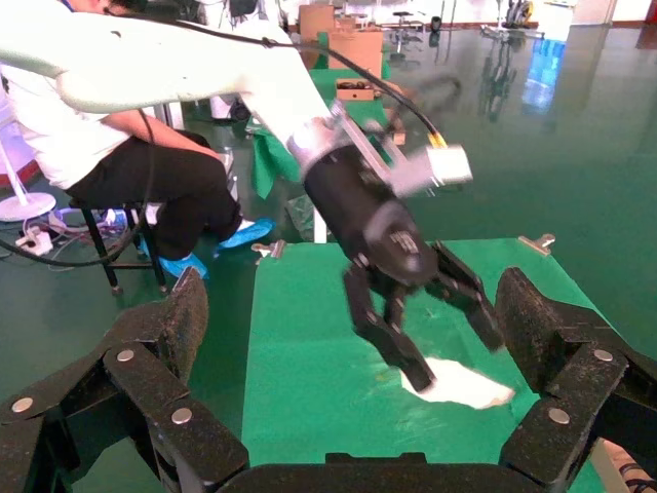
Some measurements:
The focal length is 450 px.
1. What's the distance between point <286, 443> and the seated person at <139, 165>? Reply in plain English.
The distance from point <286, 443> to the seated person at <139, 165> is 0.561 m.
2. Give the depth of the seated person at <139, 165> relative to the camera. Reply in plain English.
From the look of it, the seated person at <139, 165> is 0.818 m from the camera.
3. Need depth of point <21, 357> from the camera. Reply in plain English.
The camera sees point <21, 357> at a depth of 0.675 m.
4. between point <118, 267> and point <116, 357> which is further from camera
Reply in plain English.
Measured from the camera, the farther of point <118, 267> and point <116, 357> is point <118, 267>.
5. How far is point <555, 171> from me, looking through this camera? Reply in plain English.
Point <555, 171> is at a depth of 1.277 m.
6. From the camera, how far is point <239, 230>? Reply in plain English.
Point <239, 230> has a depth from the camera of 0.965 m.
7. Is point <286, 443> out past 1.2 m from the camera? Write 1 for yes and 0 for no.
0
